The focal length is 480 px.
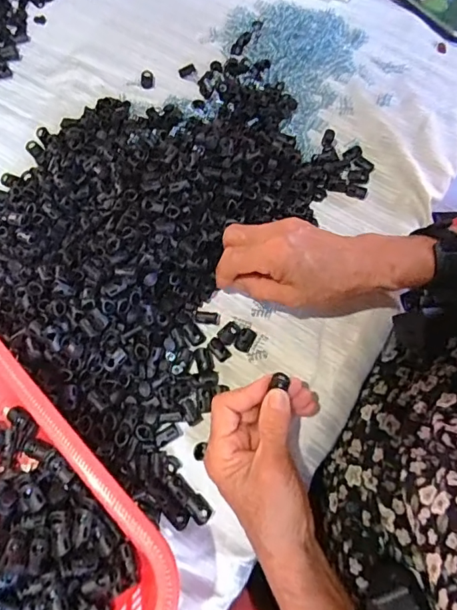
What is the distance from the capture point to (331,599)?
0.353 meters

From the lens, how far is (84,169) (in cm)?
44.4

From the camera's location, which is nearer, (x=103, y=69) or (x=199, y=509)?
(x=199, y=509)

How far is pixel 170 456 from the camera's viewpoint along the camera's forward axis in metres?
0.404

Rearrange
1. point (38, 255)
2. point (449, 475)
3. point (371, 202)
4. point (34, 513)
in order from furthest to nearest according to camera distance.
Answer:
point (371, 202) > point (38, 255) > point (34, 513) > point (449, 475)

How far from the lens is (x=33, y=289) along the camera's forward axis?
0.406m

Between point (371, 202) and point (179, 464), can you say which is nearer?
point (179, 464)

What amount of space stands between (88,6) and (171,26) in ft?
0.387

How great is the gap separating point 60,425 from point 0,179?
28.1cm

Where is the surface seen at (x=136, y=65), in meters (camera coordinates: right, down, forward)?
(-0.109, -0.283, 0.517)

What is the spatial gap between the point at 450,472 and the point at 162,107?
417 mm

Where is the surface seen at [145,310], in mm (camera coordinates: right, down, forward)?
(-70, 1, 397)

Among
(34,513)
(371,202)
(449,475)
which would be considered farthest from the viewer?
(371,202)

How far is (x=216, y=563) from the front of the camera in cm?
38.0

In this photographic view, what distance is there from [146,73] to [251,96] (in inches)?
5.06

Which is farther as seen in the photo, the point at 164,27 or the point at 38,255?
the point at 164,27

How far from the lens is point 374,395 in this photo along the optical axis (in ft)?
1.468

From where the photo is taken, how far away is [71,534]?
1.191ft

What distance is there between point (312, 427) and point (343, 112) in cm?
33.1

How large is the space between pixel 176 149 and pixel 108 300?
15.1 cm

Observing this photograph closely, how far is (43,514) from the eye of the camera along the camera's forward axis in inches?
14.46

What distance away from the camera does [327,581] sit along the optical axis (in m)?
0.359

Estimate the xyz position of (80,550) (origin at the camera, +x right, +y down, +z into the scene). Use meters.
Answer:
(-0.105, 0.165, 0.361)
